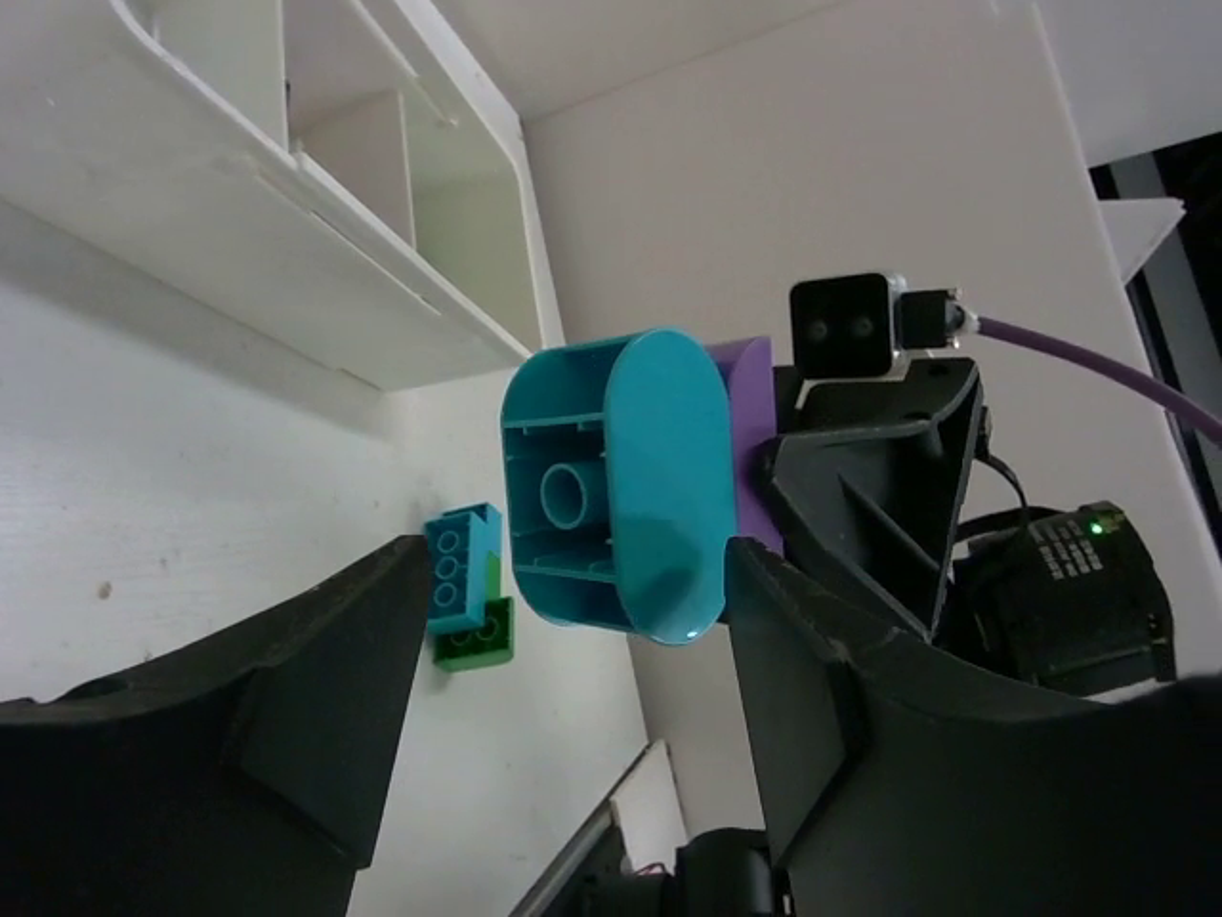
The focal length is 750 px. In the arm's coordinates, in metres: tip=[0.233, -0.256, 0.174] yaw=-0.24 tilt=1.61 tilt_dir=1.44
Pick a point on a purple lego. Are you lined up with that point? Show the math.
Purple lego: at (745, 362)
Spot straight below the gripper: (578, 552)
Gap right in the picture ~ -0.002 m
Gap up in the picture ~ 0.042 m
Picture right, in the arm's axes = (cos(yaw), sin(yaw)) = (cos(-0.24), sin(-0.24)) = (0.971, -0.238)
Picture up, in the arm's axes = (-sin(yaw), cos(yaw)) = (0.238, 0.971)
Move = gap right * picture right + gap up * picture up = -0.002 * (0.971, -0.238) + 0.042 * (0.238, 0.971) = (0.008, 0.041) m
Target = tip + move = (0.233, -0.256) + (0.008, 0.041) = (0.241, -0.215) m
Length of the move = sqrt(0.008**2 + 0.041**2) = 0.042 m
Lined up (within 0.02 m)? 0.042 >= 0.02, so no
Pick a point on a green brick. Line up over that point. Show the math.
Green brick: at (485, 648)
Spot straight below the gripper: (578, 552)
Gap right in the picture ~ 0.198 m, after correcting for the viewing angle (in raw pixels, the point is left of the landing spot)
Gap up in the picture ~ 0.127 m, after correcting for the viewing angle (in raw pixels, the point is below the landing spot)
Picture right, in the arm's axes = (cos(yaw), sin(yaw)) = (cos(-0.24), sin(-0.24)) = (0.971, -0.238)
Picture up, in the arm's axes = (-sin(yaw), cos(yaw)) = (0.238, 0.971)
Move = gap right * picture right + gap up * picture up = 0.198 * (0.971, -0.238) + 0.127 * (0.238, 0.971) = (0.222, 0.076) m
Target = tip + move = (0.233, -0.256) + (0.222, 0.076) = (0.455, -0.180) m
Length of the move = sqrt(0.222**2 + 0.076**2) = 0.235 m
Lined up before moving (within 0.02 m)? 0.235 >= 0.02, so no
